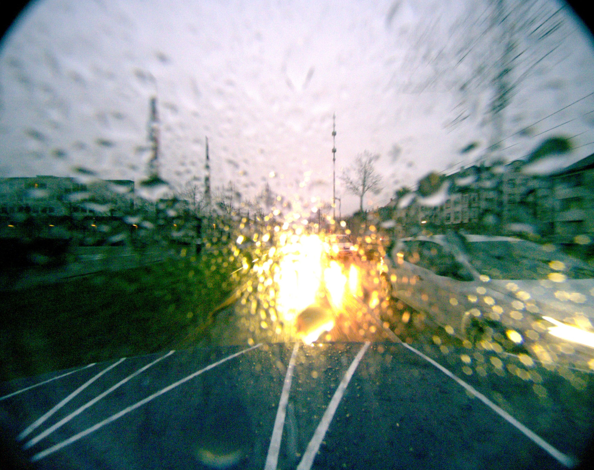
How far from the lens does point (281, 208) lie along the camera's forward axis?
4045 cm

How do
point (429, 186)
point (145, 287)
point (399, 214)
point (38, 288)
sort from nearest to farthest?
point (145, 287), point (38, 288), point (429, 186), point (399, 214)

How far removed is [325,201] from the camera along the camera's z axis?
4489 centimetres

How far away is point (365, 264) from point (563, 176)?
39.7 m

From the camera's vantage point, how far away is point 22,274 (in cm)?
883

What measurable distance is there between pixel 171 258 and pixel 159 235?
40428mm

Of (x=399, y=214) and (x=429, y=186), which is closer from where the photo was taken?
(x=429, y=186)

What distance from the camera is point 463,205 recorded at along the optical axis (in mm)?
47509

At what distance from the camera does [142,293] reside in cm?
562

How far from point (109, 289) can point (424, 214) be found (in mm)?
71355

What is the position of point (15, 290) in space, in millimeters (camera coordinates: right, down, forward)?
(-8706, 1618, 6414)

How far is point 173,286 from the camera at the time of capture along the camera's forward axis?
6361mm

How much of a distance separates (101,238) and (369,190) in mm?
60302

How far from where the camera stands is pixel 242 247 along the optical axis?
2060cm

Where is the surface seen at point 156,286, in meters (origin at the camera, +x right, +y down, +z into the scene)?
(-4.25, 1.48, 6.26)

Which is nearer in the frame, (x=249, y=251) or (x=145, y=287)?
(x=145, y=287)

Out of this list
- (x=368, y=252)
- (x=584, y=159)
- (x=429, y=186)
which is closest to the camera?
(x=368, y=252)

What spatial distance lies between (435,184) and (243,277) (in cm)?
6523

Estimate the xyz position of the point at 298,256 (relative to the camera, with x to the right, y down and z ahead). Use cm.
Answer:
(-1, 139, 1544)

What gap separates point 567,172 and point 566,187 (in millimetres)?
2014

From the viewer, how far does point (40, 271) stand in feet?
31.1

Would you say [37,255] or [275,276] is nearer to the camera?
[275,276]

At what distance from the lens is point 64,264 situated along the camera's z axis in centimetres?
1114
